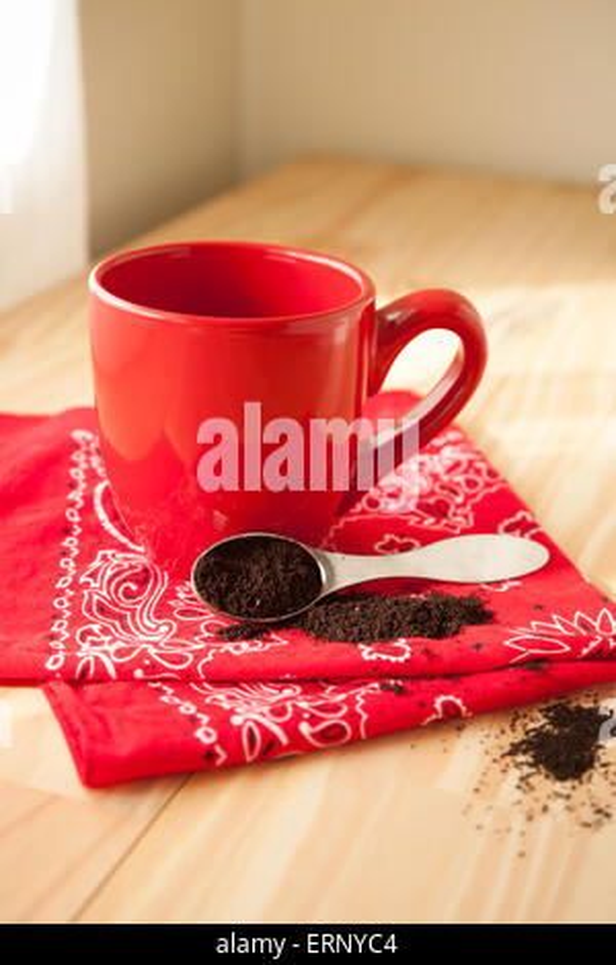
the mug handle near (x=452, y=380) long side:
0.079 meters
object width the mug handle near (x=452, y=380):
0.035 meters
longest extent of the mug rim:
0.087 meters
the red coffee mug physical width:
0.099 meters
